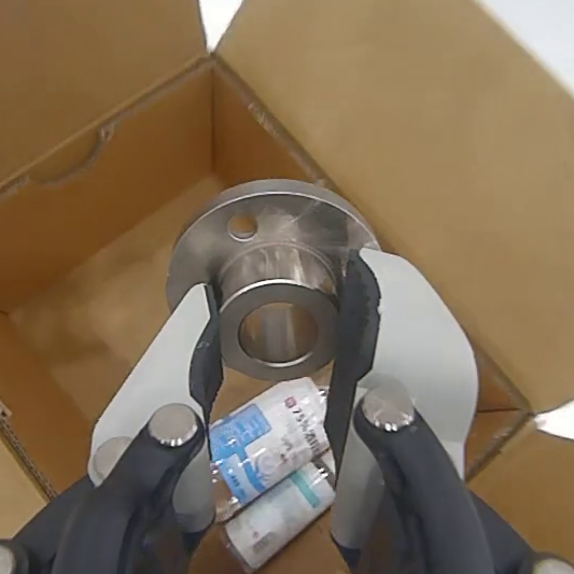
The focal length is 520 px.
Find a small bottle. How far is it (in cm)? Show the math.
Location: (274, 433)
Edge pixels: (240, 407), (287, 477)
Apparent size = √((287 - 240)² + (477 - 407)²) = 84 px
True size ≈ 6.0 cm
Depth = focal length · true size / apparent size = 520 · 6.0 / 84 = 37.1 cm
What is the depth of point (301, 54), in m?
0.301
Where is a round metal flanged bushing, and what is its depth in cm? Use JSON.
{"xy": [274, 243], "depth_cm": 12.2}
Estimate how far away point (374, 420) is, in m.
0.081
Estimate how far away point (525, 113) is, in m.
0.253
